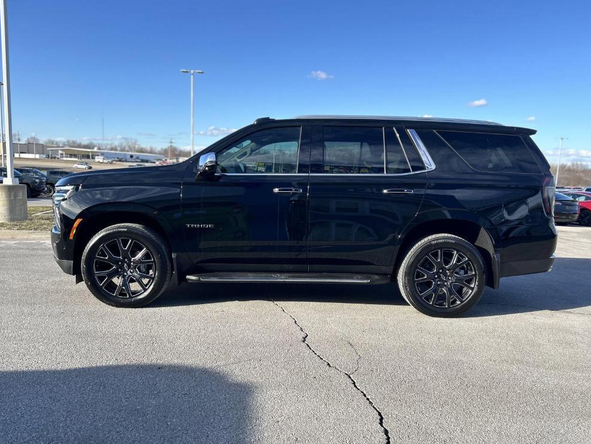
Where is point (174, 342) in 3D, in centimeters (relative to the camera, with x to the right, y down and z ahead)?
(-105, 104, 374)

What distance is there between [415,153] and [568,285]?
353cm

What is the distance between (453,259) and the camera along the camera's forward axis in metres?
4.57

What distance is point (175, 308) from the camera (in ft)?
15.2

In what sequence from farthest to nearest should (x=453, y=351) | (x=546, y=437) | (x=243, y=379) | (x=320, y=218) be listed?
(x=320, y=218), (x=453, y=351), (x=243, y=379), (x=546, y=437)

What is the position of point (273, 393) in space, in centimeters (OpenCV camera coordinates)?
(-15, 117, 294)

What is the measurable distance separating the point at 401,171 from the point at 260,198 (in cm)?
151

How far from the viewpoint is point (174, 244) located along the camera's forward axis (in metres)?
4.53

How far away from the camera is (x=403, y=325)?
4336 mm

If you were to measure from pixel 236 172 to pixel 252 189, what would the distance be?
0.27 m

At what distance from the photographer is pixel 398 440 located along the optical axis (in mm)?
2472

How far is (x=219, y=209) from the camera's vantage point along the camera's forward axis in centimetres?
446

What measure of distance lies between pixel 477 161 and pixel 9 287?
5699mm

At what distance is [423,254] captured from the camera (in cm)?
452

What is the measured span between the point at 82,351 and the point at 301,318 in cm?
201

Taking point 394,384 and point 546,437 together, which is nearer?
point 546,437

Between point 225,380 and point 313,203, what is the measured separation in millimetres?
2015

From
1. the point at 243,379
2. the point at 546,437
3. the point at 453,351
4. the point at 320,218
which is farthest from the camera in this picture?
the point at 320,218

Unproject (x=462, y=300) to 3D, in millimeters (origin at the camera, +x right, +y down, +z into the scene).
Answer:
(1775, 831, 4573)

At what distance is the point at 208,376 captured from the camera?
3.14 meters

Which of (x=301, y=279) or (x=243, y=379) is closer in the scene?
(x=243, y=379)

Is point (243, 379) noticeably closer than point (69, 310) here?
Yes

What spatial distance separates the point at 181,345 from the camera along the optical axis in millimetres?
3688
